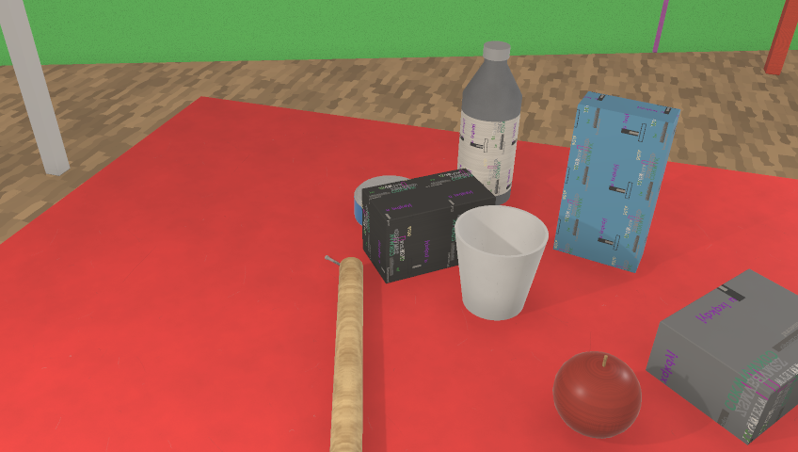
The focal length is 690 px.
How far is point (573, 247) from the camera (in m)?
0.761
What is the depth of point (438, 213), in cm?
69.7
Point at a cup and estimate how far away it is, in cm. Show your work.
Location: (493, 274)
Endpoints: (501, 205), (501, 319)
Size in the image = 319 − 205 = 114 px
Actual size ≈ 11.3 cm
Depth = focal length × actual size ÷ size in the image = 690 × 11.3 ÷ 114 = 68.4 cm
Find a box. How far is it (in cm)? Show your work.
Location: (614, 178)
Endpoints: (589, 259), (631, 100)
Size in the image = √((631 − 589)² + (259 − 100)²) = 164 px
Actual size ≈ 17.9 cm
Depth = focal length × actual size ÷ size in the image = 690 × 17.9 ÷ 164 = 75.3 cm
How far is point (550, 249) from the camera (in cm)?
77.7
